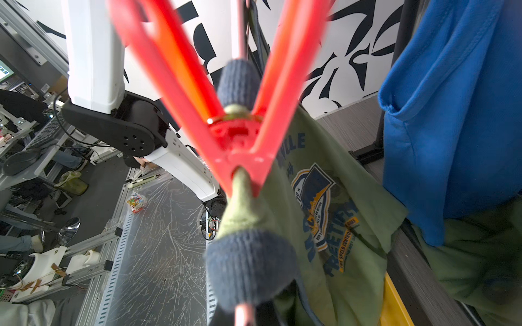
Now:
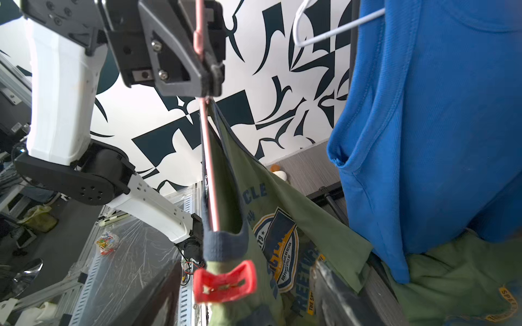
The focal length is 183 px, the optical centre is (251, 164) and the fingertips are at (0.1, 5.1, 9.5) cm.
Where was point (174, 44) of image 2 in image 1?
out of view
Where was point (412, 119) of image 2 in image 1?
[499, 51]
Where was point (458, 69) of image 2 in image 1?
out of view
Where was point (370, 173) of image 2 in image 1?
[424, 125]
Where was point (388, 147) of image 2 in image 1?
[458, 89]
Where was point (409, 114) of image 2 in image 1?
[496, 45]
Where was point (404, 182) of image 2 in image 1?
[463, 136]
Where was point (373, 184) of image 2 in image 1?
[424, 138]
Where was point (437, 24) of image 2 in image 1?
out of view
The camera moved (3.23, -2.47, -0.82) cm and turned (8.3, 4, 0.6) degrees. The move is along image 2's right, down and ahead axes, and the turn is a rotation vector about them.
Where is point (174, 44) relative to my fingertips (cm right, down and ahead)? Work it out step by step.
Same point in image 1: out of view, so can't triangulate
Depth by eye ~ 13.1 cm
Right of the camera ~ -5.5 cm
Down from the camera ~ -8.0 cm
Offset = (right, down, depth) - fingertips = (-5.5, -8.0, 13.1) - (0.1, 5.1, 9.5) = (-5.6, -13.1, 3.6) cm
Between the fingers? no
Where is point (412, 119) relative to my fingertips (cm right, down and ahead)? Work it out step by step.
Same point in image 1: (499, 51)
Lens distortion: small
Without the rotation = (499, 51) rotated by (-8.3, -4, -0.6) degrees = (450, 90)
Disparity in x = 450 - 412 = 38 px
Pixels from centre = 450 - 251 = 199 px
Depth = (focal length * move right - pixels from centre * move ahead) / disparity = (183 * 3.23 - 199 * (-0.82)) / 38 = (591.09 - (-163.18)) / 38 = 754.27 / 38 = 19.8 cm
Right of the camera ~ 17.5 cm
Down from the camera ~ -4.5 cm
Offset = (right, down, depth) - fingertips = (17.5, -4.5, 19.8) - (0.1, 5.1, 9.5) = (17.4, -9.6, 10.3) cm
Between the fingers? no
